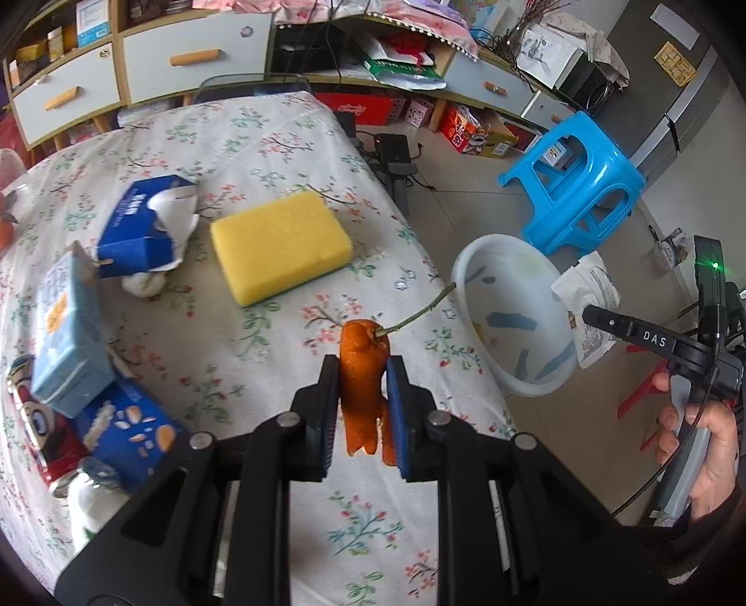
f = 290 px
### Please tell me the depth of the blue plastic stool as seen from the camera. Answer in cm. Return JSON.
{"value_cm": 70.0}

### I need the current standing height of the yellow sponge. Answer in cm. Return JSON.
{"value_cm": 3.0}

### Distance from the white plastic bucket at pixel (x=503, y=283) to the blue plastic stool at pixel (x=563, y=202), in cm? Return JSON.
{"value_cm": 60.1}

